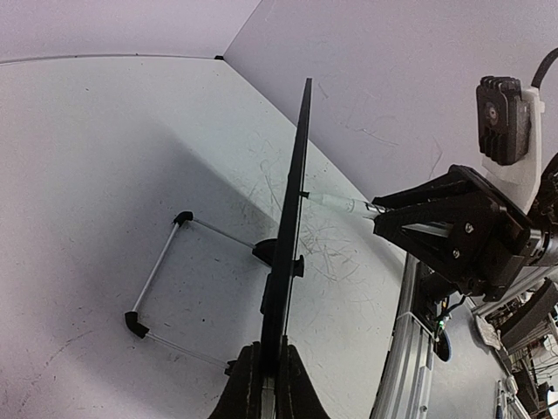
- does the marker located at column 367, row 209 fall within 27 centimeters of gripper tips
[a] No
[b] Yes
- [b]
